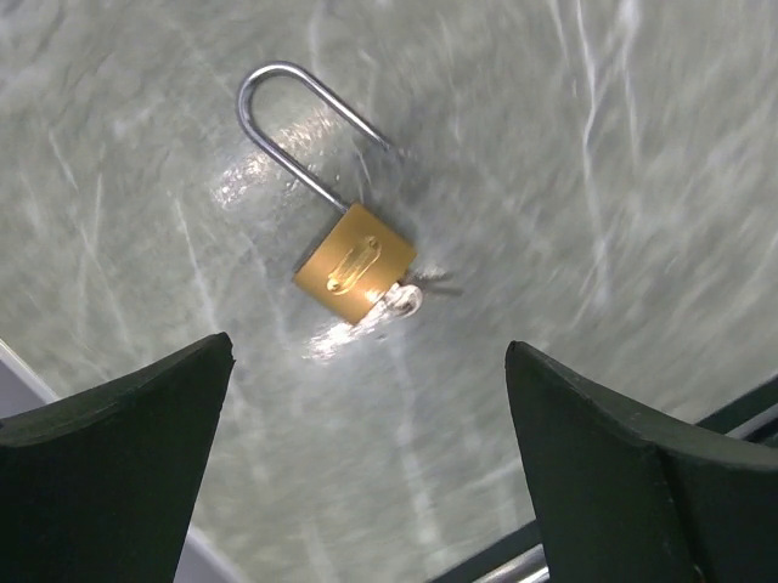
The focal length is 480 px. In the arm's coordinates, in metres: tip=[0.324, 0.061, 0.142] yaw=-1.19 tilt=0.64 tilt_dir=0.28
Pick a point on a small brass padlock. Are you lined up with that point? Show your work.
Small brass padlock: pixel (362, 258)
Spot straight below the gripper: (363, 274)
Error right in the picture ≈ 0.000 m
Error up in the picture ≈ 0.010 m
Picture right, in the arm's axes = (cos(yaw), sin(yaw)) = (cos(-1.19), sin(-1.19)) = (0.372, -0.928)
Picture up, in the arm's axes = (-sin(yaw), cos(yaw)) = (0.928, 0.372)
Move = error right × picture right + error up × picture up = 0.000 × (0.372, -0.928) + 0.010 × (0.928, 0.372) = (0.009, 0.004) m
New position = tip + move = (0.324, 0.061) + (0.009, 0.004) = (0.333, 0.065) m
Distance to move = √(0.009² + 0.004²) = 0.010 m
Lined up (within 0.02 m)? 0.010 < 0.02, so yes
